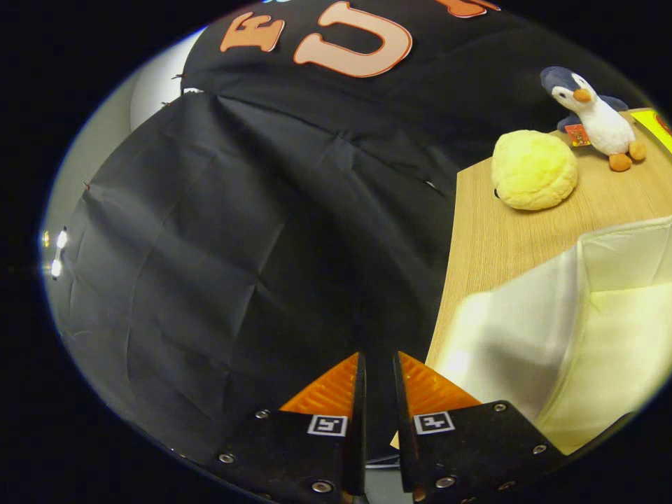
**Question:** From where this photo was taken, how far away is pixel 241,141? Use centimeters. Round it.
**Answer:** About 66 cm from the camera.

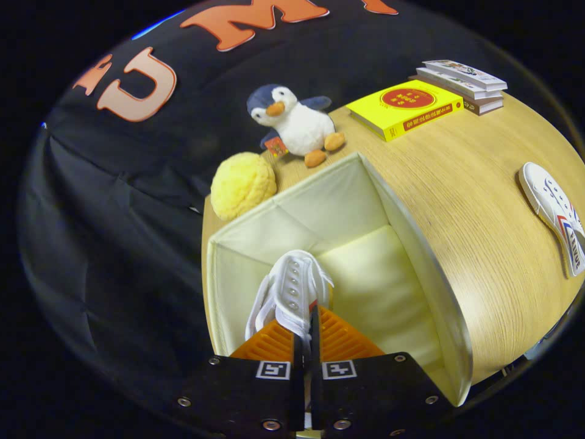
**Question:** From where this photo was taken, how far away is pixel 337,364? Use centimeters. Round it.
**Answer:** About 6 cm from the camera.

